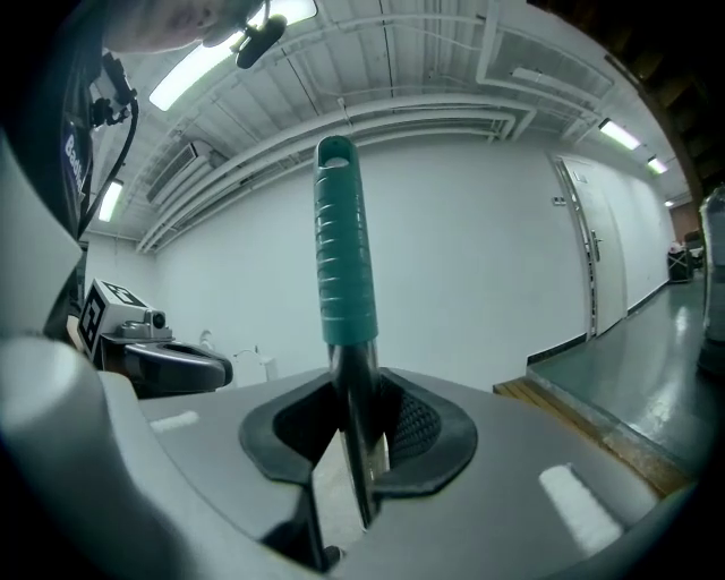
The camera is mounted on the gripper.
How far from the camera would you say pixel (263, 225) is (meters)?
About 1.6 m from the camera.
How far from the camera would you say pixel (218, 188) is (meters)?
About 1.4 m from the camera.
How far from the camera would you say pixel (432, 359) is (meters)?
About 1.2 m from the camera.
